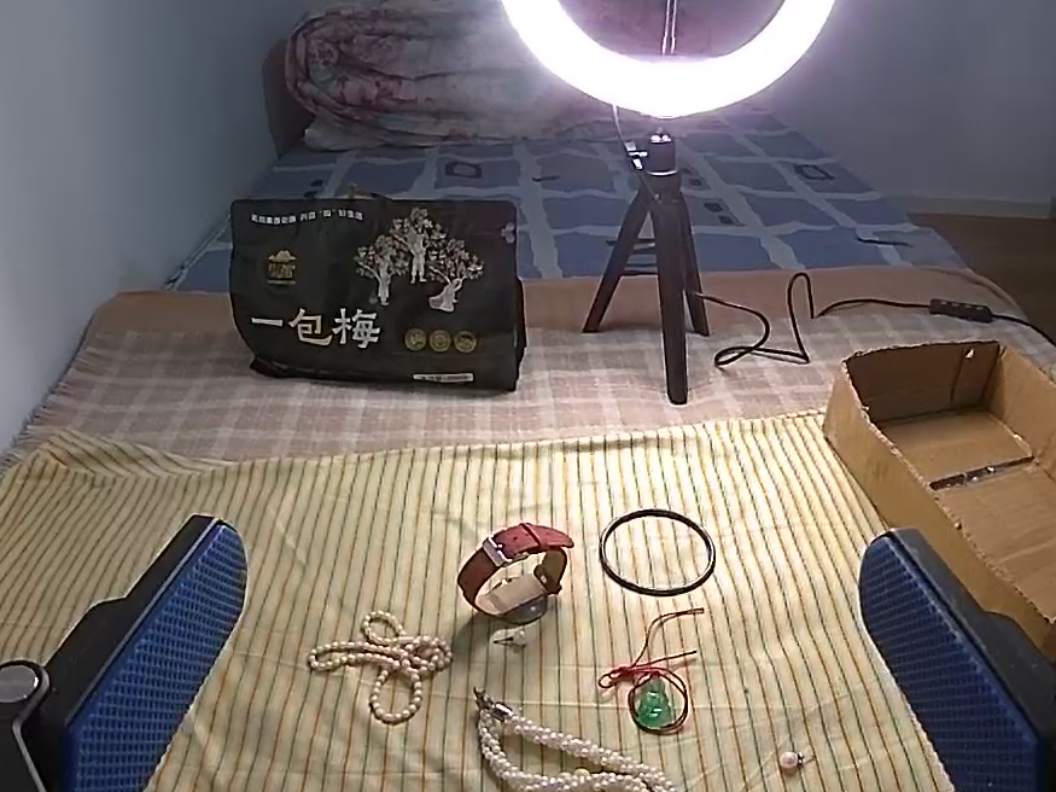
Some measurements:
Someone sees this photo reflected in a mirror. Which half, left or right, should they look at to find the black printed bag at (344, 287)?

Right

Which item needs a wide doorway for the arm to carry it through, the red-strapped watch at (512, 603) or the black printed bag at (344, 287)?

The black printed bag

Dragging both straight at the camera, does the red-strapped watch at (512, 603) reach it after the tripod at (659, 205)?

No

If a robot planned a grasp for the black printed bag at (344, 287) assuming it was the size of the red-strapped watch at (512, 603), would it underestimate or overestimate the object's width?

Underestimate

